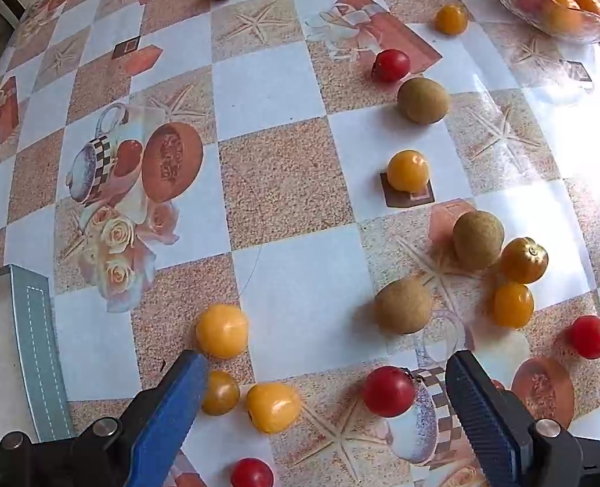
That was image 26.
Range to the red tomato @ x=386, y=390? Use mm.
136
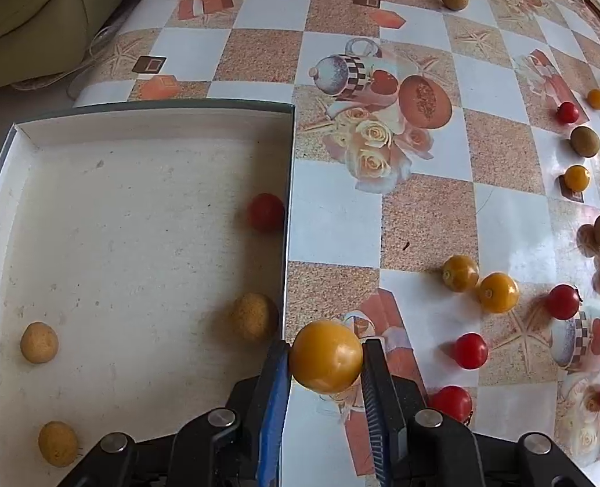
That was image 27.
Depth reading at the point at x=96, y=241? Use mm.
199
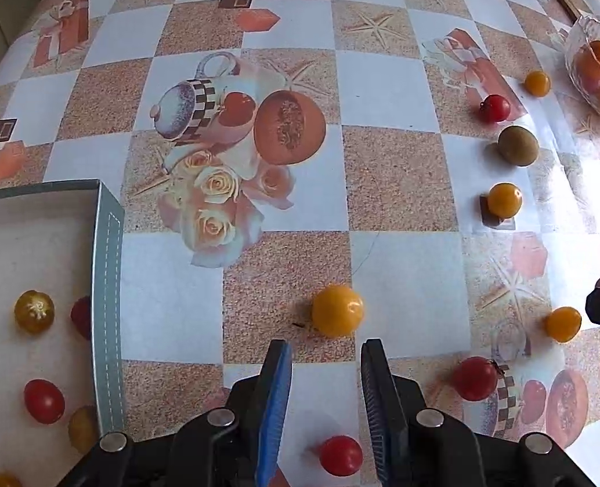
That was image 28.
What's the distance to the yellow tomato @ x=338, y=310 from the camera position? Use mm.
155
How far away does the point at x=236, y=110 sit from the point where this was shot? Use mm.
204
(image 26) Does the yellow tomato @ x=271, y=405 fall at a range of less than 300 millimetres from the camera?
Yes.
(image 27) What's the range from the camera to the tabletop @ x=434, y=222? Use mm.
212
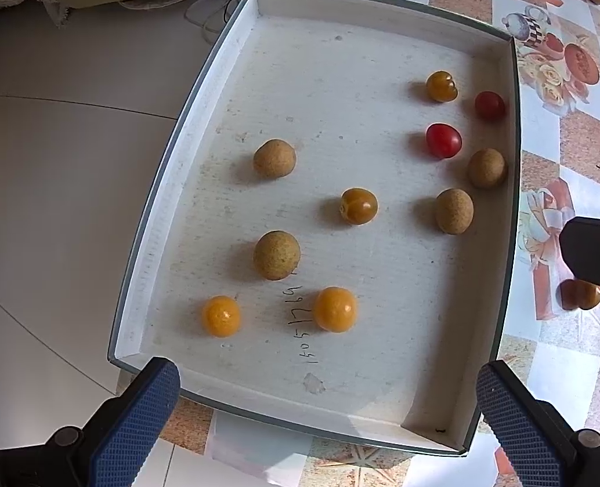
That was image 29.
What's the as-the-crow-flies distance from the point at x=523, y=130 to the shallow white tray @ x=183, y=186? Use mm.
253
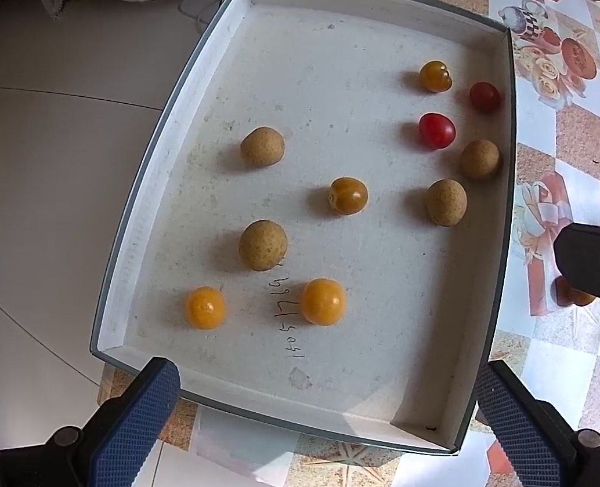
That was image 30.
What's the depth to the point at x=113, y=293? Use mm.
189
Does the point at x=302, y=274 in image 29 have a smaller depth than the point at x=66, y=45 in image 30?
Yes.
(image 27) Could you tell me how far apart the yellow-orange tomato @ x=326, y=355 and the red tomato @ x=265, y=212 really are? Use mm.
103
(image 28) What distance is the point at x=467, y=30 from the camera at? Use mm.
241
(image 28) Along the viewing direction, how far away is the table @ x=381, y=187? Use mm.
194
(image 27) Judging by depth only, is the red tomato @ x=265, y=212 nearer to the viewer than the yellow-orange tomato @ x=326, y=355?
No.
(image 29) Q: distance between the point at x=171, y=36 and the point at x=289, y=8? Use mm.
1029
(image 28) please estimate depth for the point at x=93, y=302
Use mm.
134
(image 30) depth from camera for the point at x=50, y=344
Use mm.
824
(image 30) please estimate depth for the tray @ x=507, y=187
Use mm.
181
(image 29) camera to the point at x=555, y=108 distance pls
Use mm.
224
